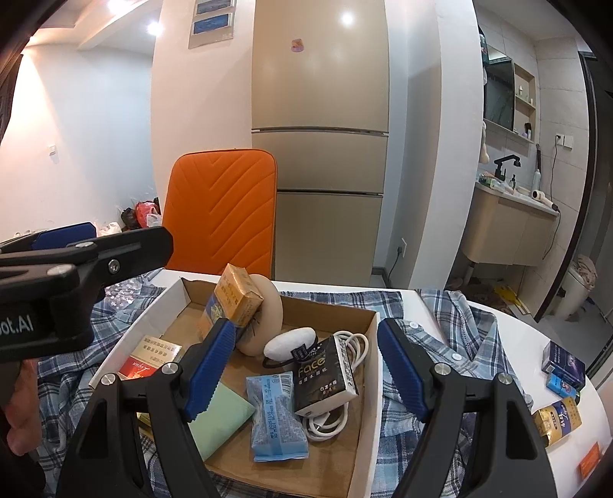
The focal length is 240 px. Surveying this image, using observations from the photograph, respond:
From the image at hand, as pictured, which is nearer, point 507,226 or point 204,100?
point 507,226

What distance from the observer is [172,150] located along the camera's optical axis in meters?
1.282

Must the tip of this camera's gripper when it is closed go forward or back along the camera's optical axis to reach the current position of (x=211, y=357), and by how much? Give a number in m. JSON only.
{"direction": "back", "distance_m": 0.046}

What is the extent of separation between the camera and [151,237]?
0.084 m

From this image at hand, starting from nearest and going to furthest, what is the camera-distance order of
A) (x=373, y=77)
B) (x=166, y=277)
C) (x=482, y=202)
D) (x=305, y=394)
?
(x=305, y=394) < (x=166, y=277) < (x=373, y=77) < (x=482, y=202)

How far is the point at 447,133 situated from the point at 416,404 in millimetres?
1077

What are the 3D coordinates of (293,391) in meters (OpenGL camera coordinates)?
(-0.010, -0.106, -0.167)

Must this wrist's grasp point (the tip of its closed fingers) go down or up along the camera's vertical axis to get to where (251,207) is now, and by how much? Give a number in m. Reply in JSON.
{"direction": "up", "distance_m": 0.143}

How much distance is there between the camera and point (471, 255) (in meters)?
1.067

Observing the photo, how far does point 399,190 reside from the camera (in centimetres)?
133.6

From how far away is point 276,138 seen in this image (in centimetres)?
79.3

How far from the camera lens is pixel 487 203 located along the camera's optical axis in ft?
2.917

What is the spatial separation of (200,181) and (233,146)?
0.916 m

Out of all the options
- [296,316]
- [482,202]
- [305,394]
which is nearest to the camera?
[305,394]

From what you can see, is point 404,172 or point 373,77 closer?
point 373,77

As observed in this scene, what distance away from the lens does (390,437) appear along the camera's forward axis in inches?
5.75

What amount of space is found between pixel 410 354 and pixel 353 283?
3.386ft

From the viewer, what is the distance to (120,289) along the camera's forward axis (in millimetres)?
274

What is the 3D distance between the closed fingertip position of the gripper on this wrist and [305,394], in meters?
0.075

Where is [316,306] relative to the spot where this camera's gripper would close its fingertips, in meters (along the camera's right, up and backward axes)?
(0.009, -0.013, -0.110)

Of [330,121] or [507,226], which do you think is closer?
[330,121]

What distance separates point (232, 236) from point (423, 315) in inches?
16.66

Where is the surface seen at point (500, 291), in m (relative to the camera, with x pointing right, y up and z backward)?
(1.597, -0.273, -1.428)

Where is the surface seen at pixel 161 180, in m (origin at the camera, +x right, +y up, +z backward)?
(-1.035, 0.558, -1.391)

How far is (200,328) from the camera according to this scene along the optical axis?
0.229 metres

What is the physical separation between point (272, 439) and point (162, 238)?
0.145 meters

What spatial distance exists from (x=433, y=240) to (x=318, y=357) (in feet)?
3.432
